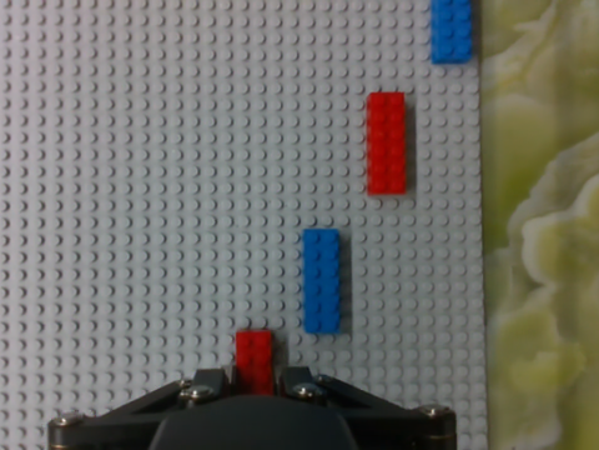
How wide does the hand have to open to take the red block at 383,101 in centimeters? Format: JSON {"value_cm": 1.7}
The red block at 383,101 — how long is it in centimeters? Format: JSON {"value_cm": 4.7}
